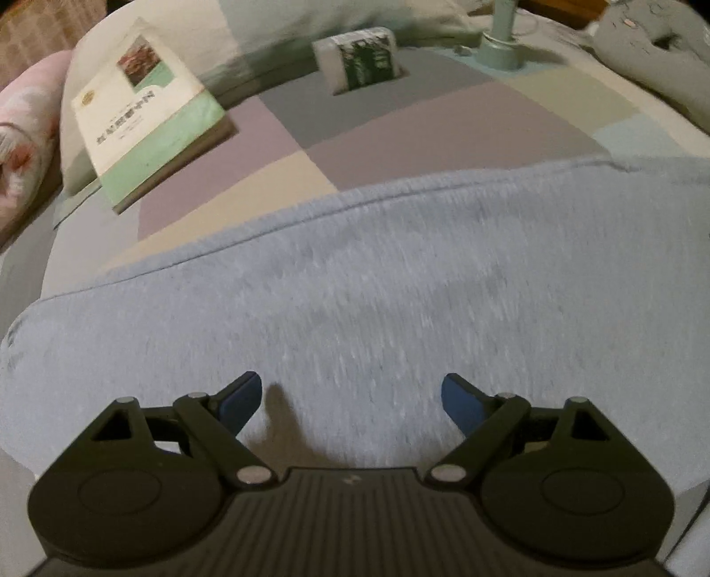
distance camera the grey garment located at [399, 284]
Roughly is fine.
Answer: 18 centimeters, roughly.
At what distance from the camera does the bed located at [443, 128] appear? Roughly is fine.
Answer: It's 24 centimeters away.
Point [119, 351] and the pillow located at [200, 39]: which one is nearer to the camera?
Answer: Looks like point [119, 351].
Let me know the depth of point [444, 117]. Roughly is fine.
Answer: Maybe 25 centimeters.
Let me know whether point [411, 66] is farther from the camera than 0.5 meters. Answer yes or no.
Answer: no
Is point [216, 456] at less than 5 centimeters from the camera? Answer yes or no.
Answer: no
